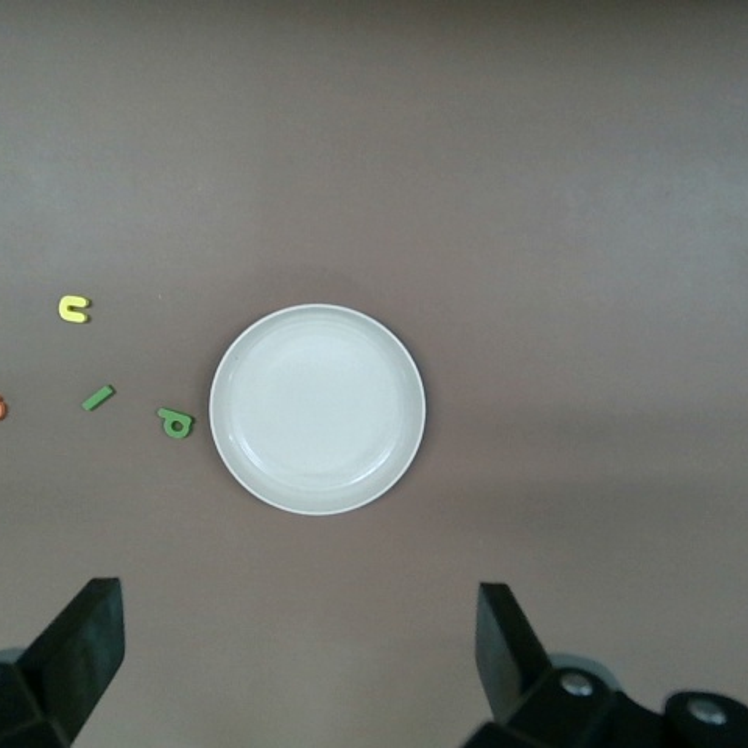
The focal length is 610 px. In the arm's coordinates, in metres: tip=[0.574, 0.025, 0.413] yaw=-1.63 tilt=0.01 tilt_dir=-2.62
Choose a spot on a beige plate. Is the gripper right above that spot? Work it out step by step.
Beige plate: at (317, 409)
Spot straight below the gripper: (327, 385)
Gap right in the picture ≈ -0.010 m
Gap up in the picture ≈ -0.022 m
Picture right, in the arm's axes = (cos(yaw), sin(yaw)) = (cos(-1.63), sin(-1.63)) = (-0.059, -0.998)
Picture up, in the arm's axes = (-sin(yaw), cos(yaw)) = (0.998, -0.059)
Move = gap right × picture right + gap up × picture up = -0.010 × (-0.059, -0.998) + (-0.022) × (0.998, -0.059) = (-0.021, 0.011) m
Goal = tip + move = (0.574, 0.025) + (-0.021, 0.011) = (0.553, 0.036) m
Length of the move = √((-0.021)² + 0.011²) = 0.024 m
Lined up (within 0.02 m)? 0.024 ≥ 0.02, so no
